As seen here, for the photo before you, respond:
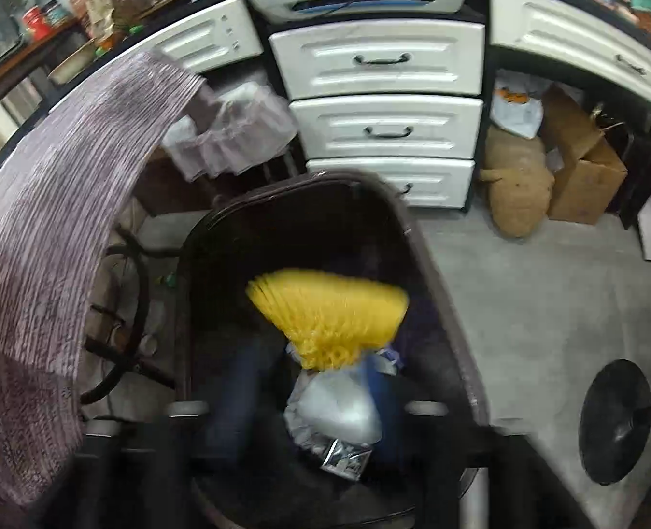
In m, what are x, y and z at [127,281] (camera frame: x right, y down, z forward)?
(-0.765, 0.059, 0.968)

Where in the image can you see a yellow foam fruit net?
(331, 315)

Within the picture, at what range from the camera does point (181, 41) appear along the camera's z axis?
464 millimetres

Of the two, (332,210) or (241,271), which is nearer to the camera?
(332,210)

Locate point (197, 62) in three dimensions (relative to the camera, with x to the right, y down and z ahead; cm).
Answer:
(-28.1, -46.8, 51.8)

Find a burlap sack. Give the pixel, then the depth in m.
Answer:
[519, 194], 0.664 m

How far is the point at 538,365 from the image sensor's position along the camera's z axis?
591 mm

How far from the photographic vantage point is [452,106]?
54.6 centimetres

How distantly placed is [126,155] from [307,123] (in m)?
0.595

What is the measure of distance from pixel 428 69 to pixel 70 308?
2.199 ft

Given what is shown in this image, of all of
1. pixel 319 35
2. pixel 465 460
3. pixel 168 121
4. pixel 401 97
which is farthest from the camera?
pixel 401 97

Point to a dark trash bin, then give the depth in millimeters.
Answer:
(432, 277), 206 millimeters

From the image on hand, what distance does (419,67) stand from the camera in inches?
19.58

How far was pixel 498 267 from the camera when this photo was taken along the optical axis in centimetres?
75.3

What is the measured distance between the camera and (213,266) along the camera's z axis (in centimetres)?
29.3

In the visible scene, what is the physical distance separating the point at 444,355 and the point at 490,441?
0.139m

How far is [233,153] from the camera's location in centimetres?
71.3

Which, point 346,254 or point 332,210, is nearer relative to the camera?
point 332,210

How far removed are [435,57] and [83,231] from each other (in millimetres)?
641

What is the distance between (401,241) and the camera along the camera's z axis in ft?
0.798
